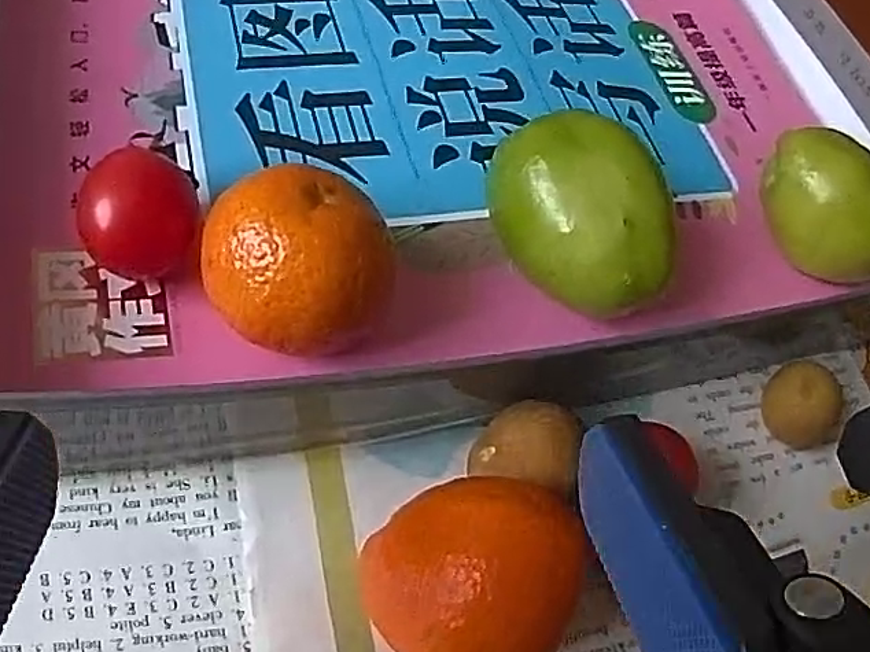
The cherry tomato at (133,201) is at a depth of 18.2 centimeters.
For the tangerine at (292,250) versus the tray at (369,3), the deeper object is the tray.
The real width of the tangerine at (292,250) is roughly 4.1 centimeters.
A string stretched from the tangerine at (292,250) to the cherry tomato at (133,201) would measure 3.8 centimeters.
